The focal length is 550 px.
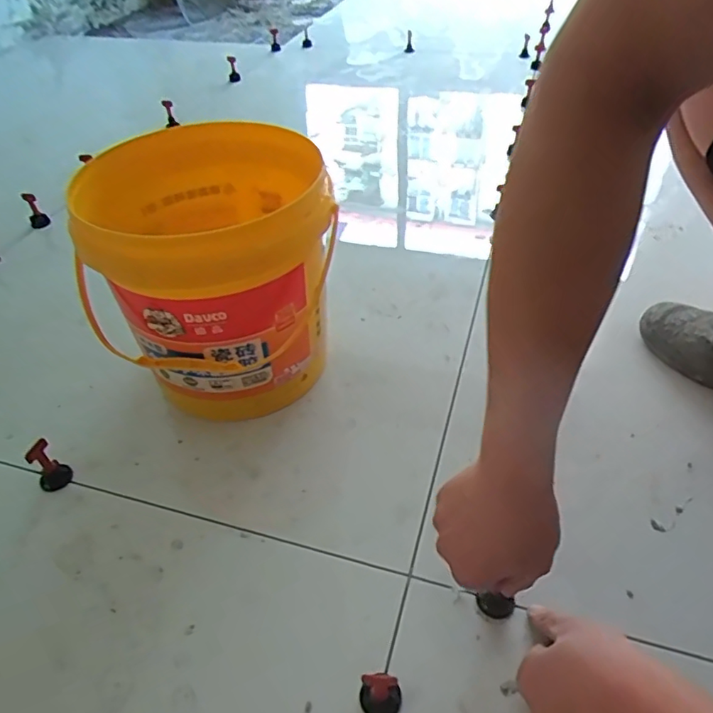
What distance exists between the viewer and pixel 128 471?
0.566 meters

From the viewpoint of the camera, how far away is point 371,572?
0.484 m

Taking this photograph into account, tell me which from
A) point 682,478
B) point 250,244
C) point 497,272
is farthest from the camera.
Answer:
point 682,478

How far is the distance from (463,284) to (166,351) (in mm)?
415

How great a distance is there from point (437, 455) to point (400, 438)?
43 mm

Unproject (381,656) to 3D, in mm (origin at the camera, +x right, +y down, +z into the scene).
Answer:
(20, 235, 434)

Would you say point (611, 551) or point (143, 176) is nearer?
point (611, 551)

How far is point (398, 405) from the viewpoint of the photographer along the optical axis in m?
0.623

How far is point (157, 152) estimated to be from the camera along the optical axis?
0.581 meters

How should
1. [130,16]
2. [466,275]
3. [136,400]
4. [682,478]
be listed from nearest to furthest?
[682,478] → [136,400] → [466,275] → [130,16]

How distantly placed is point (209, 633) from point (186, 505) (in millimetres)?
126

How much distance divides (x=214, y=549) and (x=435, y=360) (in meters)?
0.331

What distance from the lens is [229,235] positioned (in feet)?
1.449

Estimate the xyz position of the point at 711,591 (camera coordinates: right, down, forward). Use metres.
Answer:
(0.294, 0.195, 0.460)

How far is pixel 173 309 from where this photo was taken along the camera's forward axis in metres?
0.491

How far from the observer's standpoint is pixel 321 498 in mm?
538

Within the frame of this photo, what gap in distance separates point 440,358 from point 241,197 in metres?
0.308

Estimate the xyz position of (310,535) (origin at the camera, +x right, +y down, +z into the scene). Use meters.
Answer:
(-0.042, 0.165, 0.511)

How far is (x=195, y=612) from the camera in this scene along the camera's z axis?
0.460m

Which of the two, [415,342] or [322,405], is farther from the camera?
[415,342]

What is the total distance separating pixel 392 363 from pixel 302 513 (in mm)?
222

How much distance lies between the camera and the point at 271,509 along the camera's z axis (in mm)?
530

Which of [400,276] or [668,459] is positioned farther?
[400,276]
